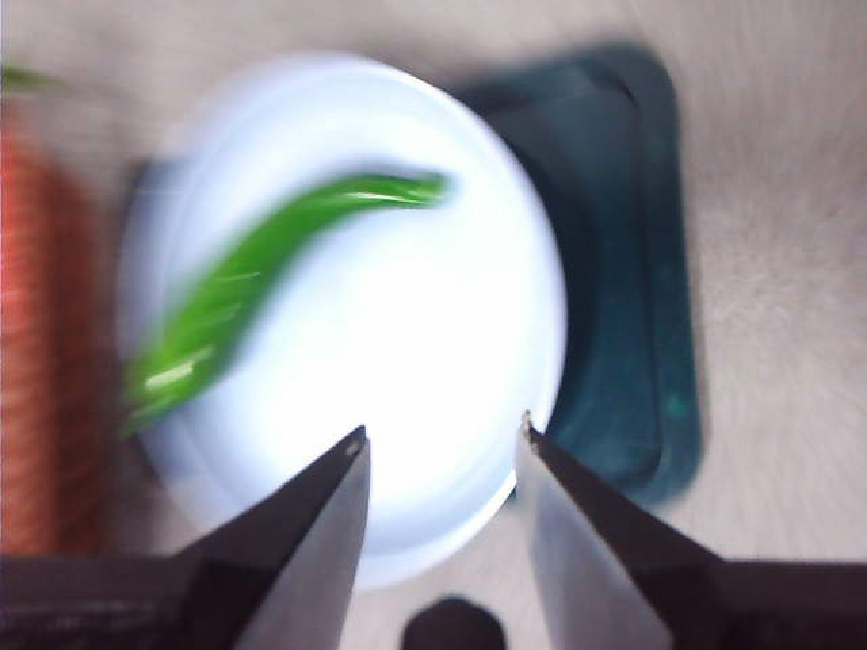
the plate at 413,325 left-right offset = 1.2 cm to the left.
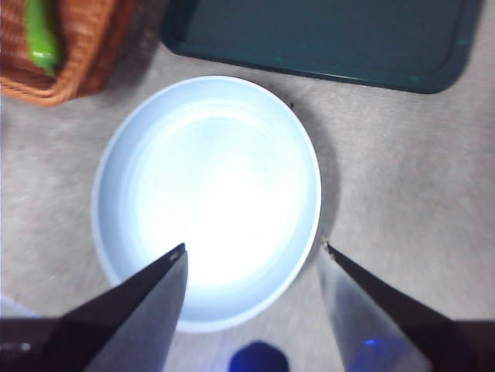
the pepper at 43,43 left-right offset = 20.4 cm to the left.
